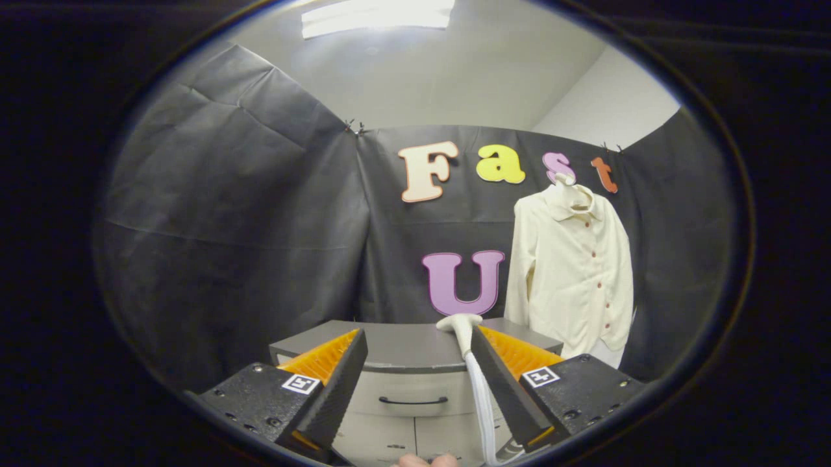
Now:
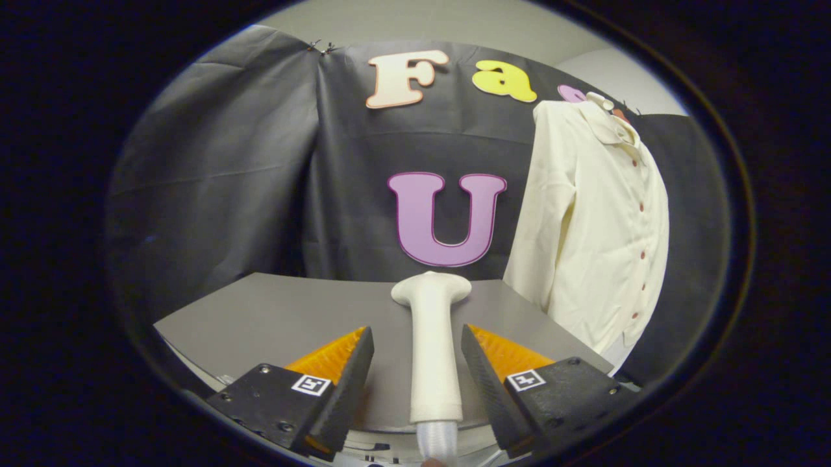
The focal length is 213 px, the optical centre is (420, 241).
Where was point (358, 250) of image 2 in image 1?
[400, 308]
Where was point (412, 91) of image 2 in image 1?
[434, 187]
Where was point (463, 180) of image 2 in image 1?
[475, 256]
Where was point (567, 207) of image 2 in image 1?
[528, 270]
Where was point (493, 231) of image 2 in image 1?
[498, 290]
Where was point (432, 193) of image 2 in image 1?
[453, 267]
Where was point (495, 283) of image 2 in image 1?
[499, 319]
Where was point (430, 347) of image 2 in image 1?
[464, 337]
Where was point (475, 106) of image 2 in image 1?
[480, 196]
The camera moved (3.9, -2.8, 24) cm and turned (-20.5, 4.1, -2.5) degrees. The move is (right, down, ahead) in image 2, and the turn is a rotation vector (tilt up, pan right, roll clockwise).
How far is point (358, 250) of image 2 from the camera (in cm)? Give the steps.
In image 1: (400, 308)
Lens distortion: too large to triangulate
Depth by eye ≈ 61.0 cm
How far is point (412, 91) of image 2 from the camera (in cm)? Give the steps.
In image 1: (434, 187)
Lens distortion: too large to triangulate
Depth by eye ≈ 47.9 cm
